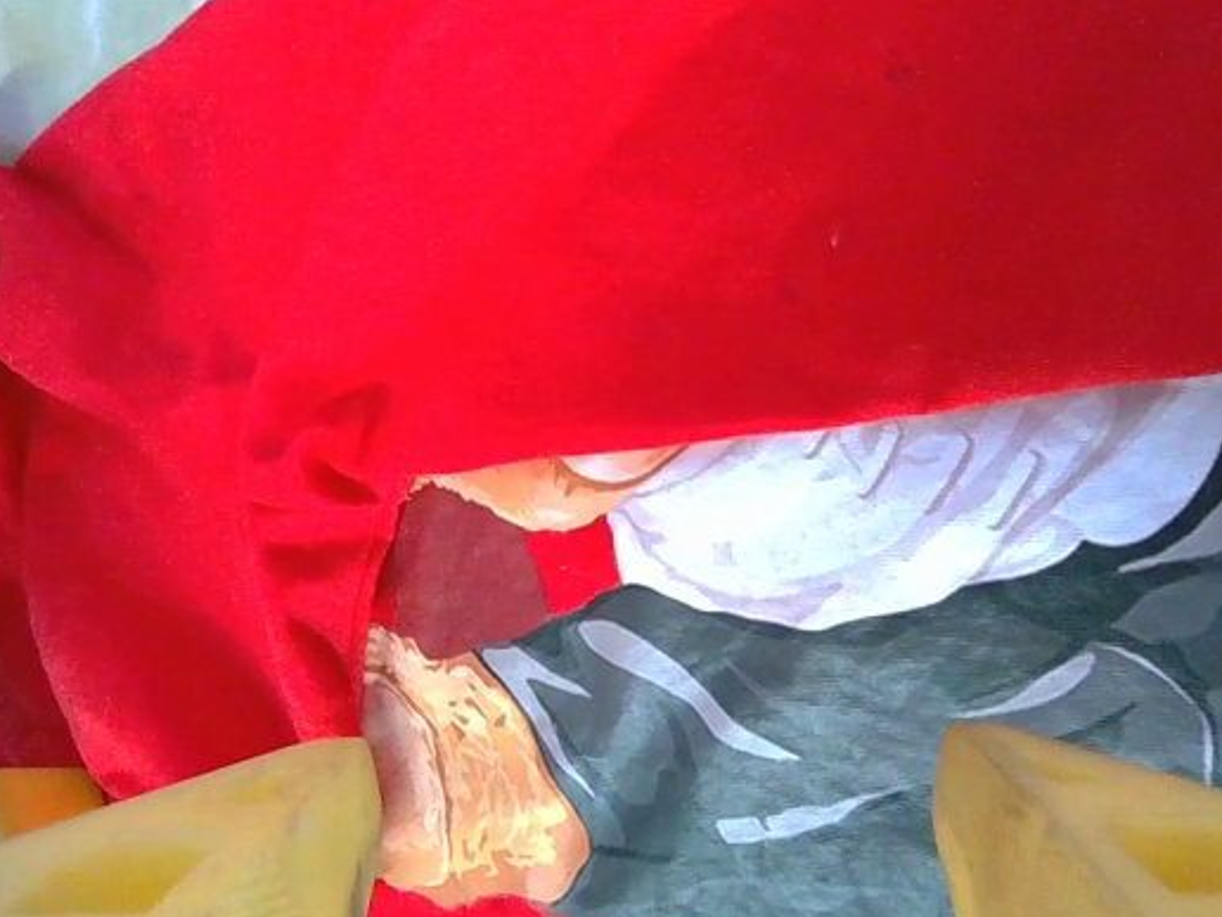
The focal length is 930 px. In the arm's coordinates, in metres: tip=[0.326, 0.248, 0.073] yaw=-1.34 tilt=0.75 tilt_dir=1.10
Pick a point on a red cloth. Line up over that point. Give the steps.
Red cloth: pixel (619, 145)
Where the gripper would land: (868, 660)
Gap right in the image ≈ -0.036 m
Gap up in the image ≈ 0.082 m
Image right, in the arm's axes = (cos(yaw), sin(yaw)) = (cos(-1.34), sin(-1.34)) = (0.229, -0.973)
Image up, in the arm's axes = (-sin(yaw), cos(yaw)) = (0.973, 0.229)
Move = gap right * image right + gap up * image up = -0.036 * (0.229, -0.973) + 0.082 * (0.973, 0.229) = (0.072, 0.054) m
New position = tip + move = (0.326, 0.248) + (0.072, 0.054) = (0.398, 0.302) m
Length of the move = sqrt(0.072^2 + 0.054^2) = 0.090 m
Already lined up (within 0.02 m)? 0.090 >= 0.02, so no
